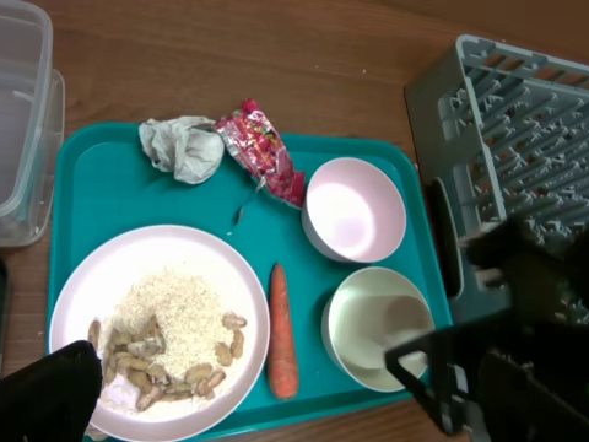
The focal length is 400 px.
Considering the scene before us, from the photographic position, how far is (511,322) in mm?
247

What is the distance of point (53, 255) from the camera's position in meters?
0.345

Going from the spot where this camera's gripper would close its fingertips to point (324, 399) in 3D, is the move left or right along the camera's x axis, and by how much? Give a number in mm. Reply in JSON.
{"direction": "right", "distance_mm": 32}

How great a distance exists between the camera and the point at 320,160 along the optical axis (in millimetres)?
494

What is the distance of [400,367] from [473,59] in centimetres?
43.7

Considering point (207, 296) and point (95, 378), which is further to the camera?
point (207, 296)

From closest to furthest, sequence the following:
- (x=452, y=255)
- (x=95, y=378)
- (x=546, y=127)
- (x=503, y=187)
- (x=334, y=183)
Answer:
(x=95, y=378) < (x=334, y=183) < (x=452, y=255) < (x=503, y=187) < (x=546, y=127)

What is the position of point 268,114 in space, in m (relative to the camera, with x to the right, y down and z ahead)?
(-0.033, -0.131, 0.492)

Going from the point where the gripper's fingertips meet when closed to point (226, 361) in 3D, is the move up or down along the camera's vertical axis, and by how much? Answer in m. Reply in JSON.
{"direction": "down", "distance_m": 0.097}

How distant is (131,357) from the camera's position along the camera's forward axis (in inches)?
13.11

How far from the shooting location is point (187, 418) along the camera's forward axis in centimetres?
34.3

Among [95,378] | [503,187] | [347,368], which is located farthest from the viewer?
[503,187]

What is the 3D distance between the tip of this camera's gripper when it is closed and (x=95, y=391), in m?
0.046

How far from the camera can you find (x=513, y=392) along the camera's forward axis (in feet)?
0.267

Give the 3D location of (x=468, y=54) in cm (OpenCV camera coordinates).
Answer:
(23.1, -22.1, 53.0)

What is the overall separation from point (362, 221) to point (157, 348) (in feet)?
0.841

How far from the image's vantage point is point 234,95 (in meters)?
0.484

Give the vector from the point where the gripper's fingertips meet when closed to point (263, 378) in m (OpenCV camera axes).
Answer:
(-0.028, 0.118, 0.289)

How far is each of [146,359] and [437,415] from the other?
234 millimetres

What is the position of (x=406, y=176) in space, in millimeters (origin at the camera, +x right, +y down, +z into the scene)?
(147, -59, 524)

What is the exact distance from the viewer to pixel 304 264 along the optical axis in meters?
0.440

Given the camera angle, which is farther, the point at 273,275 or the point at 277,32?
the point at 277,32

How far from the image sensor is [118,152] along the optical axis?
1.332ft

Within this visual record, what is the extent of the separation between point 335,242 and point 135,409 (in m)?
0.253

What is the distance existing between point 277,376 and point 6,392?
32.4 cm

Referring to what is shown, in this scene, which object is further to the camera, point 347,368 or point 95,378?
point 347,368

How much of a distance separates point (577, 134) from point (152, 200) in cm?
66.1
